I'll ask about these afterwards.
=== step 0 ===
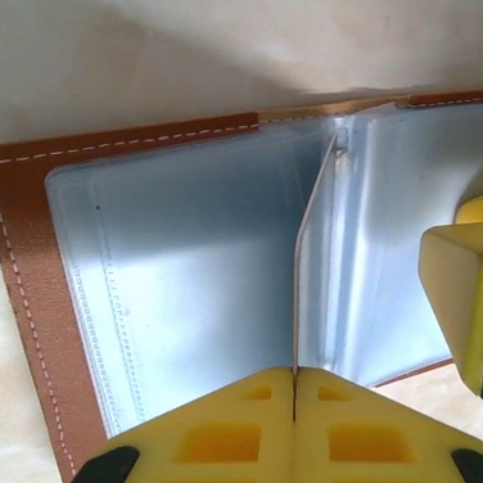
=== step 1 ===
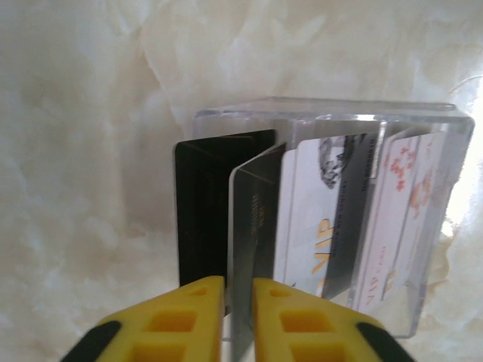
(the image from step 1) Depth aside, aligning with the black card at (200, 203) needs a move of 1 centimeter to the left and 2 centimeters up.
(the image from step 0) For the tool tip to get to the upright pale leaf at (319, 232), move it 1 centimeter to the right, 1 centimeter up and 5 centimeters forward.
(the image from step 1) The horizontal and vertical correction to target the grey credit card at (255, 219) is 1 centimeter to the right and 2 centimeters up.
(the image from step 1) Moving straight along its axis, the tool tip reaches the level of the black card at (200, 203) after 2 centimeters.
